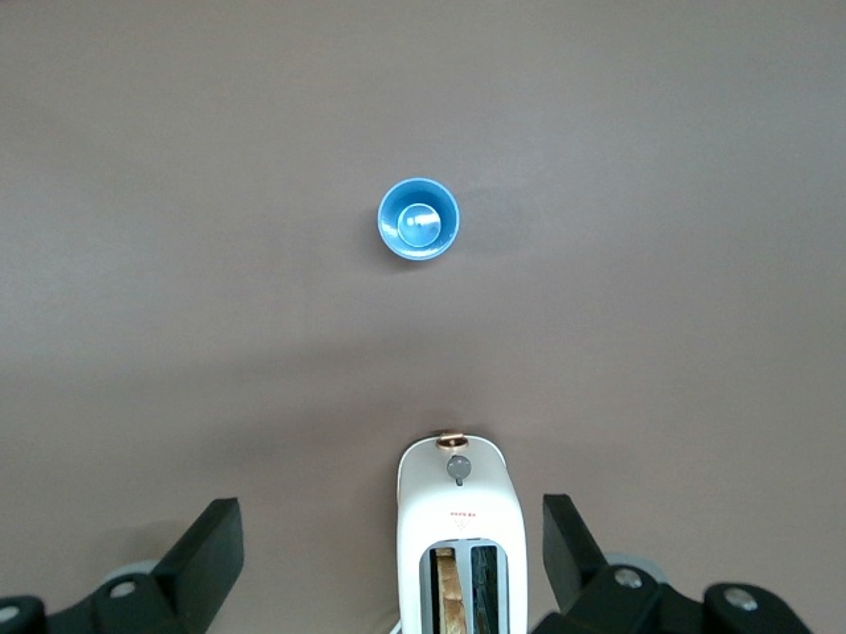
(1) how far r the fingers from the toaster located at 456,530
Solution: The gap is 37.1 cm.
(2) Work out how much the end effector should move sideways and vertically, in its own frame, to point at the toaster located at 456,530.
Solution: Shift 4.4 cm to the right and 18.6 cm down.
